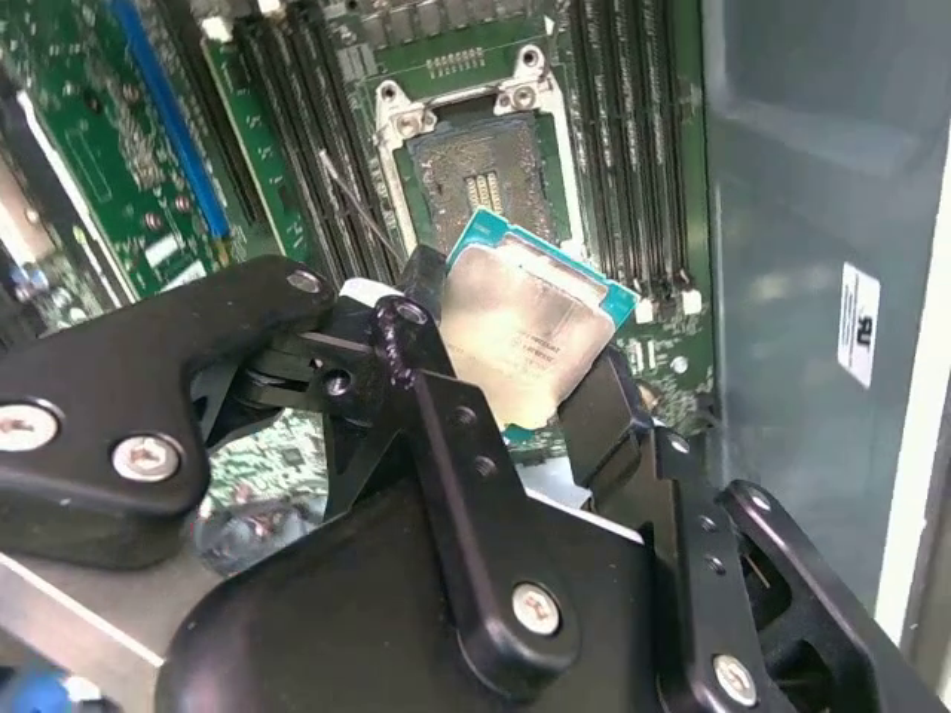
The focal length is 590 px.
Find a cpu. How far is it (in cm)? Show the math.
Location: (523, 326)
Edge pixels: (445, 286), (587, 370)
Apparent span = √((587 − 445)² + (370 − 286)²) = 165 px
Physical span ≈ 4.1 cm
Distance = focal length × physical span / apparent span = 590 × 4.1 / 165 = 14.7 cm
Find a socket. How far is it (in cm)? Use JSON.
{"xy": [479, 170], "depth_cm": 24.3}
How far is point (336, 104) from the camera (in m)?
0.23
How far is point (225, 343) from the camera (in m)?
0.09
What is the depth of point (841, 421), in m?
0.17
